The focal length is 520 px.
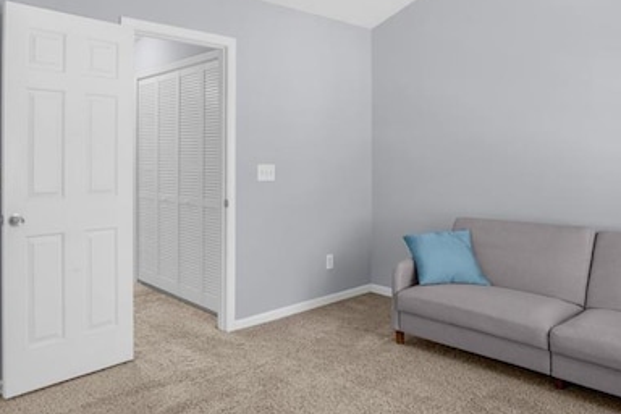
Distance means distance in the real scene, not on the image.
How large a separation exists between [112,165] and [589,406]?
2879 mm

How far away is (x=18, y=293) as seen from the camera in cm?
265

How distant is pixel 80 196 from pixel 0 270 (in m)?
0.57

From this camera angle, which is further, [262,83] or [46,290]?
[262,83]

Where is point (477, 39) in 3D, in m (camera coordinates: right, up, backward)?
(1.31, 1.33, -4.21)

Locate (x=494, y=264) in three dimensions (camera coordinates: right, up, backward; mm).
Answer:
(1245, -383, -3819)

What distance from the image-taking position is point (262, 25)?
3837 millimetres

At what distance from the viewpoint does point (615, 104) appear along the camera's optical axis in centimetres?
367

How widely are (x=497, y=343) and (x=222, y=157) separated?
211 cm

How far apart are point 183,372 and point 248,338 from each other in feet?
2.23

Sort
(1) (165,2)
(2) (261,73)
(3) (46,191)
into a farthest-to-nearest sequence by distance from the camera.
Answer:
(2) (261,73) → (1) (165,2) → (3) (46,191)

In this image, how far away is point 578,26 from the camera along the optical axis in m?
3.75

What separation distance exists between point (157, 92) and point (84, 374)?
8.67 feet

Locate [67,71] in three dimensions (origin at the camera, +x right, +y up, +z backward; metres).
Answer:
(-1.36, 0.75, -2.72)

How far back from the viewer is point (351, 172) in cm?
473

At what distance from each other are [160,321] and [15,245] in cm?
157

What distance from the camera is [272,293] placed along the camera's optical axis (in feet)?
13.5

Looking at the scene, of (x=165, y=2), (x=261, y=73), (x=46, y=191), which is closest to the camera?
(x=46, y=191)

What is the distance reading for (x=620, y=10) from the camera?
3.58 m

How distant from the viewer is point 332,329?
394 cm

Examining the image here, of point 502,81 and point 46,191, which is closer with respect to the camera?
point 46,191

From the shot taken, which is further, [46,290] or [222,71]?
[222,71]

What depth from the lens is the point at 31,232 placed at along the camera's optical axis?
2667 mm
